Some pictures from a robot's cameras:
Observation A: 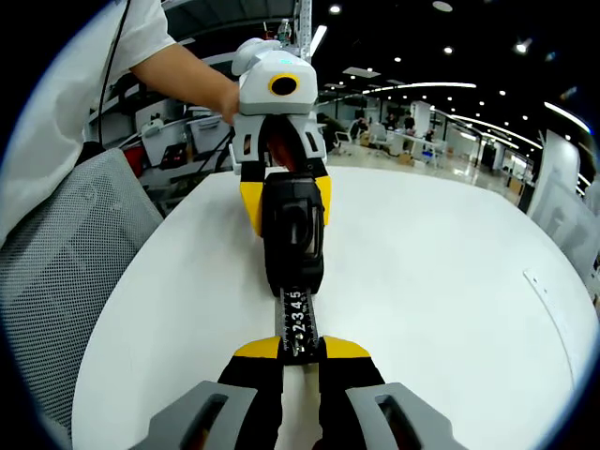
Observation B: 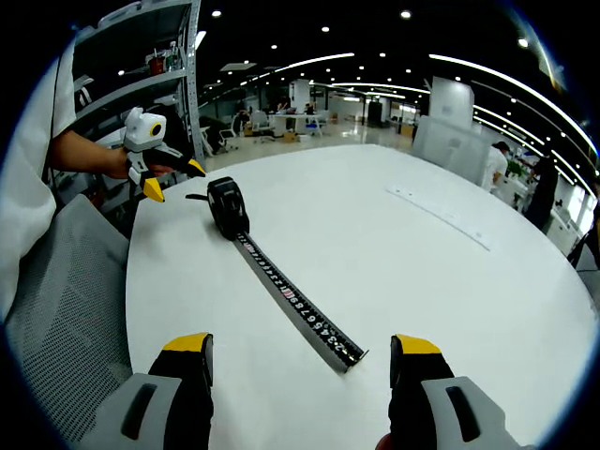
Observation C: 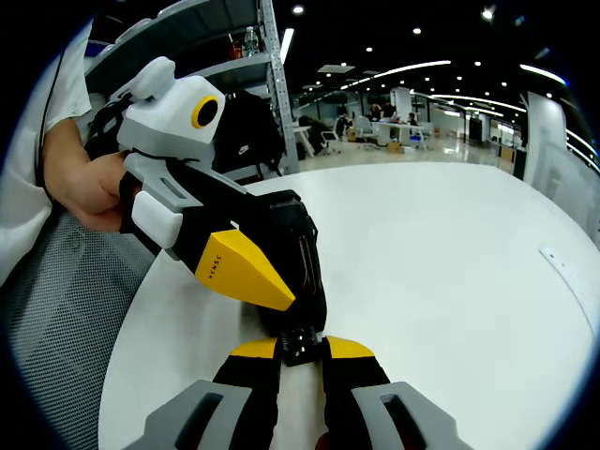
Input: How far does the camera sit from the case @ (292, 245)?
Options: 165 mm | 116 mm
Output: 116 mm
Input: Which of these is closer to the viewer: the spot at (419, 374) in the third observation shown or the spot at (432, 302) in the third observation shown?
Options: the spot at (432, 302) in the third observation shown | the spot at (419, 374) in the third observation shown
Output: the spot at (419, 374) in the third observation shown
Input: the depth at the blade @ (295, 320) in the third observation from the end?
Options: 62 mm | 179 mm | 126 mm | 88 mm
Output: 126 mm
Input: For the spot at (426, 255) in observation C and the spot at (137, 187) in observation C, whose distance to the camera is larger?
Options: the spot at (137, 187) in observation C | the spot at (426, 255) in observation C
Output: the spot at (426, 255) in observation C
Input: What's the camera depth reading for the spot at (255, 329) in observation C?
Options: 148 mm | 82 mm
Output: 148 mm
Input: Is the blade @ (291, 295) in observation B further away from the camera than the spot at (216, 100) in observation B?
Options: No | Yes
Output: No
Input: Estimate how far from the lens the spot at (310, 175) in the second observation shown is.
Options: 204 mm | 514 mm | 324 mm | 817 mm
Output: 514 mm
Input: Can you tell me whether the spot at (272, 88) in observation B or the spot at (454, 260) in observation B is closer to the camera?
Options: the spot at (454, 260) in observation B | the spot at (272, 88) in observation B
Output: the spot at (454, 260) in observation B
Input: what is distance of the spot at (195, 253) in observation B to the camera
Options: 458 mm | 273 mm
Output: 273 mm
